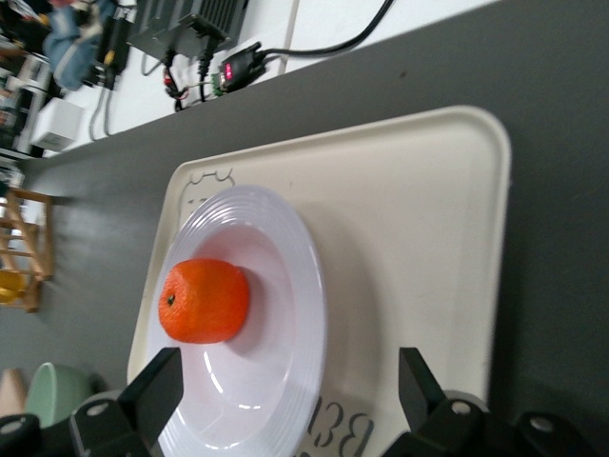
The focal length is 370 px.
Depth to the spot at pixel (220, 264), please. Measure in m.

Somewhere near 0.294 meters.

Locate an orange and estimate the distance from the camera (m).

(202, 301), 0.272 meters

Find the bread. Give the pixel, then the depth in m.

I don't see the bread anywhere in the frame.

